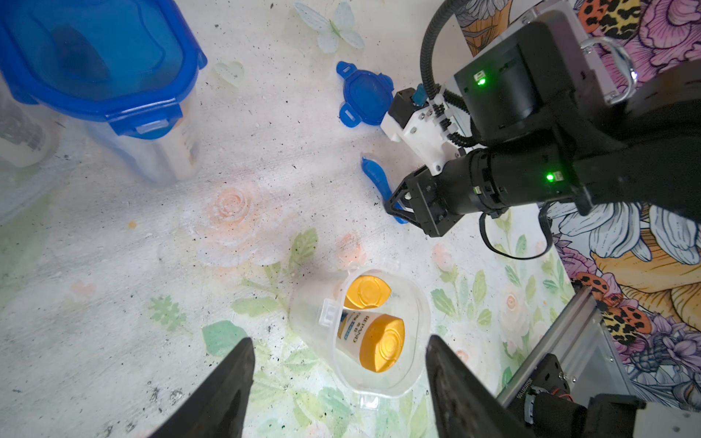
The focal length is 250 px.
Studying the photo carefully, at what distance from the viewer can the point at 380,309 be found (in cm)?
20.3

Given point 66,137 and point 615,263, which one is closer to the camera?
point 66,137

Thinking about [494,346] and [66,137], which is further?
[494,346]

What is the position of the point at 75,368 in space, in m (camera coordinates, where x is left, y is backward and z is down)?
(0.220, -0.194, 0.112)

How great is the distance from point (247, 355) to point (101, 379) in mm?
217

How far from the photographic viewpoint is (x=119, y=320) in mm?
211

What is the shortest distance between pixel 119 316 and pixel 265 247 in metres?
0.13

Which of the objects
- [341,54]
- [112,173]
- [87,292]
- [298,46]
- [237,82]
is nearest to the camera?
[87,292]

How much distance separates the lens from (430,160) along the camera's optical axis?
0.27 meters

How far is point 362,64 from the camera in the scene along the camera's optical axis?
39.8cm

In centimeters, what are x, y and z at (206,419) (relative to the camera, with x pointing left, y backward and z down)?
(3.6, -6.3, 4.7)

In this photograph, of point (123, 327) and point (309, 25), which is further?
point (309, 25)

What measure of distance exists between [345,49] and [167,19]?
307 millimetres

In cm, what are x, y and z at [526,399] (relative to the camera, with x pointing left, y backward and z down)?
(-27.1, -39.6, 26.0)

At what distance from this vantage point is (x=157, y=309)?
224 millimetres

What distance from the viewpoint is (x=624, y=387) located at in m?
0.55

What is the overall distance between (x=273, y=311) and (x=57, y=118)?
0.26 m

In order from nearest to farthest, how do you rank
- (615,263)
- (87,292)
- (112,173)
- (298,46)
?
(87,292)
(112,173)
(298,46)
(615,263)

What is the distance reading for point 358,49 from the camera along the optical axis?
401mm

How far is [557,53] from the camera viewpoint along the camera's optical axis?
15.2 cm

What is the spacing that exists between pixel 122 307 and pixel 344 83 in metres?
0.37

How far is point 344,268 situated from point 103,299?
0.23 meters

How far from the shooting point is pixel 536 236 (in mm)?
516
